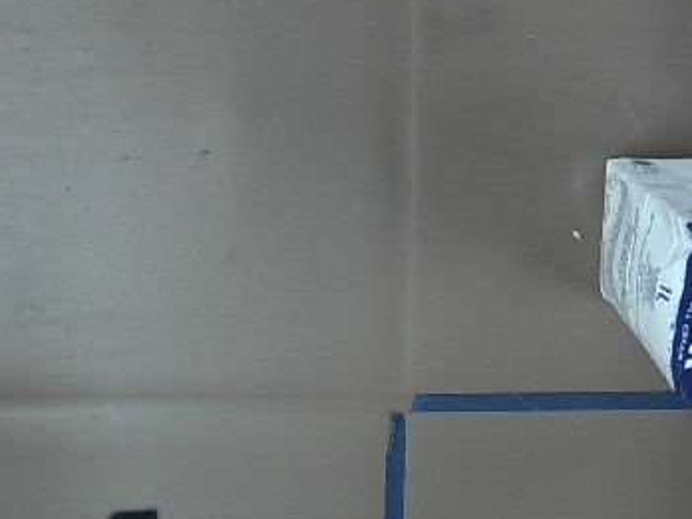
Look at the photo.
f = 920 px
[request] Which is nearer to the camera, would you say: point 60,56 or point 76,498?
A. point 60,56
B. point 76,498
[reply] A.
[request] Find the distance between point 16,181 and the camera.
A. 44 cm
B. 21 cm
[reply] A.
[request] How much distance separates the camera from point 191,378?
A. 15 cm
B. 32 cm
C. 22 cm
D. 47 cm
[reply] D.
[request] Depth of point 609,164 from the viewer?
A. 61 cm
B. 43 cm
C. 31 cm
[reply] B.
